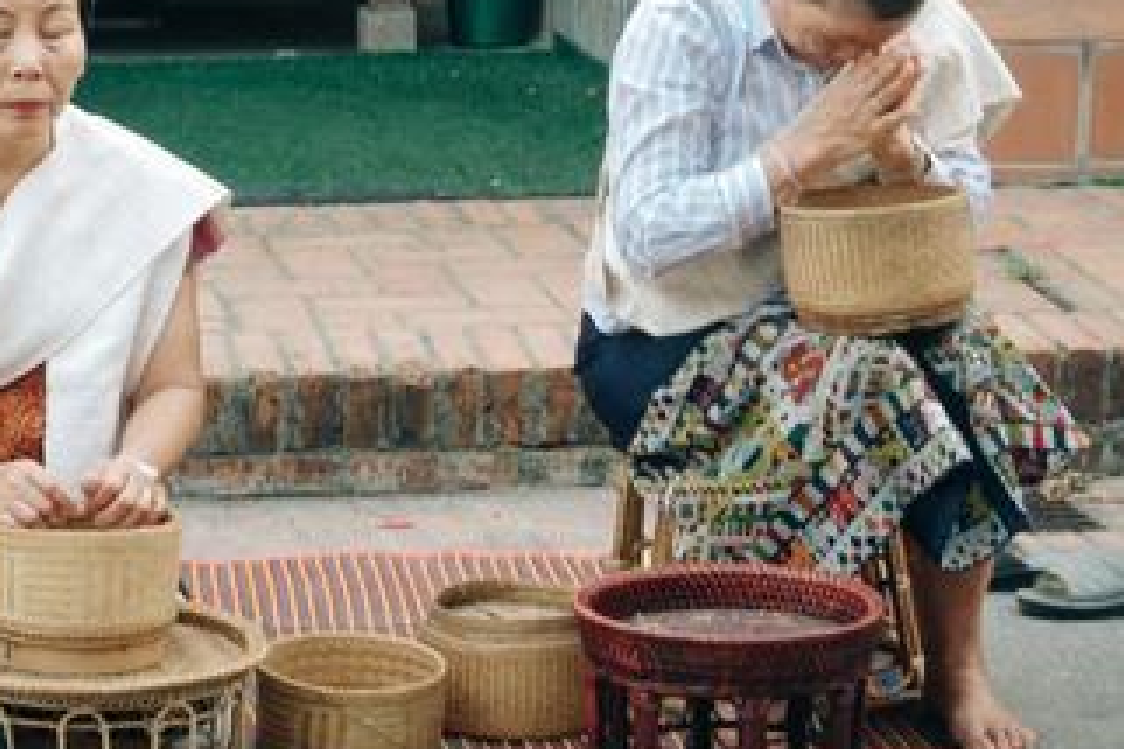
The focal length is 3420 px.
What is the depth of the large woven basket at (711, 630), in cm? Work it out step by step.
Edges: (577, 628), (885, 628)
Real span ≈ 37.0 cm
Span in pixels = 885 − 577 = 308 px
Distance = focal length × real span / span in pixels = 3420 × 37.0 / 308 = 410.8 cm
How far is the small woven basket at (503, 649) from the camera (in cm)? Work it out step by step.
Edges: (419, 638), (580, 638)
Real span ≈ 21.0 cm
Span in pixels = 580 − 419 = 161 px
Distance = focal length × real span / span in pixels = 3420 × 21.0 / 161 = 446.1 cm
